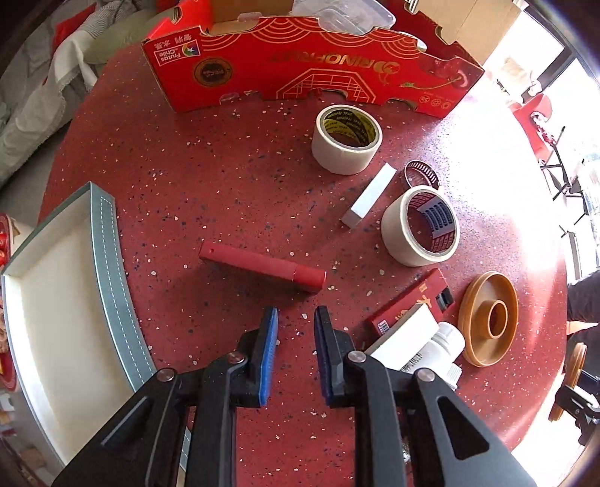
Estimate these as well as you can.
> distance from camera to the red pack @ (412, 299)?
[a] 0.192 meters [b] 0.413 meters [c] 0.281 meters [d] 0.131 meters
[d]
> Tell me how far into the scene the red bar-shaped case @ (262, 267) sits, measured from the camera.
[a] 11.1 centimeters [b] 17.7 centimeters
[a]
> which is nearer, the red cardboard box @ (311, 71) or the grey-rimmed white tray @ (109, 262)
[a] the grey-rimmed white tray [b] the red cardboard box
[a]
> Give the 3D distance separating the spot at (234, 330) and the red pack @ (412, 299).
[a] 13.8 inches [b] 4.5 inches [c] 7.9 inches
[b]
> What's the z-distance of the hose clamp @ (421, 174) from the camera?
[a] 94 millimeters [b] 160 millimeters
[b]
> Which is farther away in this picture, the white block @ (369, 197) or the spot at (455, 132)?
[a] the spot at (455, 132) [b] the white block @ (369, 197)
[a]
